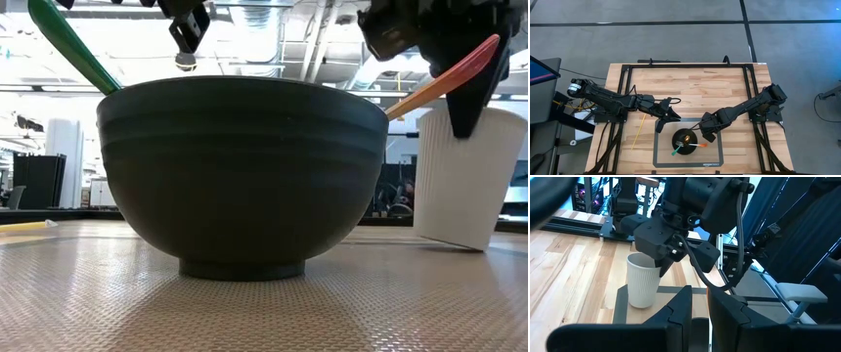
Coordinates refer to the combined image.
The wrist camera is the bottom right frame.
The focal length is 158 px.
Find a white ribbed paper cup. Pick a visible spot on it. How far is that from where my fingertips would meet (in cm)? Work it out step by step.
Where the fingertips would meet: pixel (701, 293), depth ≈ 11.0 cm
White ribbed paper cup: pixel (641, 282), depth ≈ 32.1 cm
Ahead = object depth - fingertip depth = 32.1 - 11.0 = 21.1 cm
Right of the fingertips ≈ -10.1 cm
Down from the fingertips ≈ 1.4 cm
Total distance = sqrt(ahead^2 + right^2 + down^2) = sqrt(21.1^2 + (-10.1)^2 + 1.4^2) = 23.4 cm
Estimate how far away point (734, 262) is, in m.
0.745
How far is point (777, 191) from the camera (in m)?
2.296
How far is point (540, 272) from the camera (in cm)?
37.8
